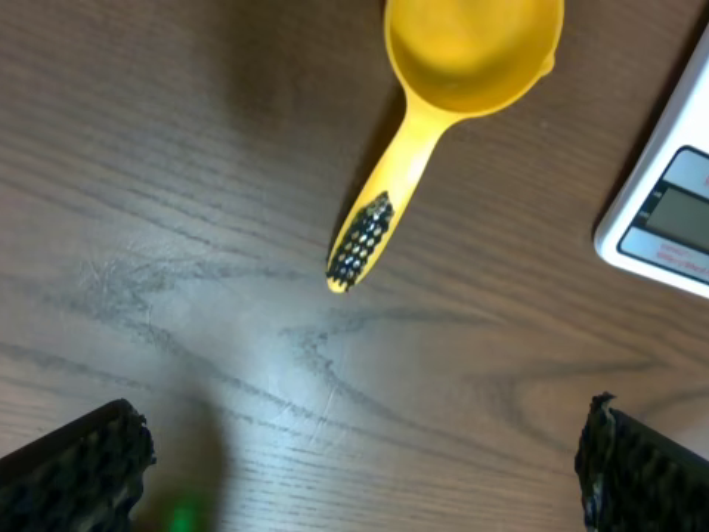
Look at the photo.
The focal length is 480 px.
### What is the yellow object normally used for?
It is normally used for scooping and measuring out ingredients.

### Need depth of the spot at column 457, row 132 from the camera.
211 mm

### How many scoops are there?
There is one scoop.

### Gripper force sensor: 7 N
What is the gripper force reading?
7 N

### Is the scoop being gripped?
No, it isn't.

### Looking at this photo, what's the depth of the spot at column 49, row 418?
230 mm

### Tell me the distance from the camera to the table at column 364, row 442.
262 mm

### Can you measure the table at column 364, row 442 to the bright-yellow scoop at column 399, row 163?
155 mm

